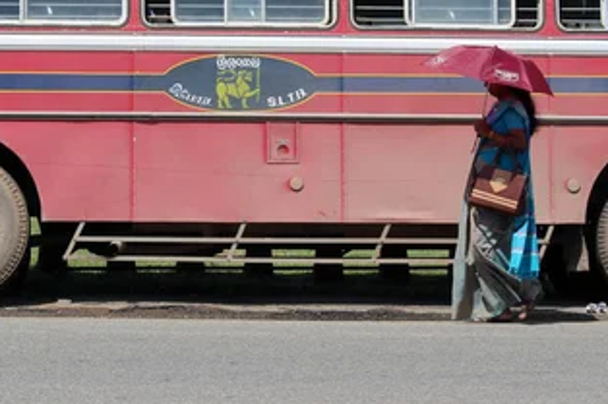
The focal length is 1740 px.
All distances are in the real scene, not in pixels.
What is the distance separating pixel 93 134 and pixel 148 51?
2.34 ft

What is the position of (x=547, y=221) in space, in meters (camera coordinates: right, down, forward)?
(1.75, 0.14, 12.55)

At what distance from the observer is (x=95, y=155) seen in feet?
40.8

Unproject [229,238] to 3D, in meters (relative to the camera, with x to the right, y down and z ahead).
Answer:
(-0.54, 0.27, 12.60)

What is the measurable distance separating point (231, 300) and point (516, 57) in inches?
121

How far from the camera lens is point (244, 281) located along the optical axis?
565 inches

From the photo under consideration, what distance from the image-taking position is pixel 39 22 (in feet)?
40.8

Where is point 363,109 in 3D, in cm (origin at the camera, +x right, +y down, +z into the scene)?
(42, -67, 1251)

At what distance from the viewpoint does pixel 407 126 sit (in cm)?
1256

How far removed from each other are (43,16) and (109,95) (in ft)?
2.44

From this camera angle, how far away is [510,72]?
1141 cm

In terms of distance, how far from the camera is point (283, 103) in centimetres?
1252

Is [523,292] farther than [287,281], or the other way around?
[287,281]

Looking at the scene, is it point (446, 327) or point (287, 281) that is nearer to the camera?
point (446, 327)

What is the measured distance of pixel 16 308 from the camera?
12.4 meters

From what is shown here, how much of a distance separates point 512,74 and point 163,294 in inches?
141

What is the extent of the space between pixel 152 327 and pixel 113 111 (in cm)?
195

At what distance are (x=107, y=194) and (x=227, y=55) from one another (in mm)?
1319

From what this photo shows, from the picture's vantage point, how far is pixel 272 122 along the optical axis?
12519 millimetres

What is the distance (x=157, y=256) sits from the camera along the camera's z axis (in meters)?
12.6
